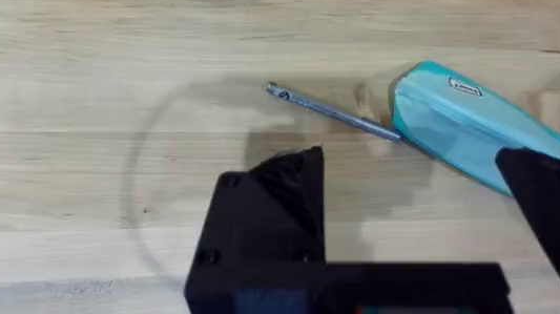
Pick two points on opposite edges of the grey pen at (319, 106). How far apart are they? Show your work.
True size ≈ 14.3 cm
Edge pixels: (267, 86), (401, 139)
Apparent size = √((401 − 267)² + (139 − 86)²) = 144 px
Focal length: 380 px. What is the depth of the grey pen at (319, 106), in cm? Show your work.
Depth = focal length × true size ÷ apparent size = 380 × 14.3 ÷ 144 = 37.7 cm
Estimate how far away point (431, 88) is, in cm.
33.0
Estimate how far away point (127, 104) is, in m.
0.359
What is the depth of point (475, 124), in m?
0.325
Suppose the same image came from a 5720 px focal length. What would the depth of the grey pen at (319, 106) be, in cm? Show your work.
Depth = focal length × true size ÷ apparent size = 5720 × 14.3 ÷ 144 = 568.0 cm
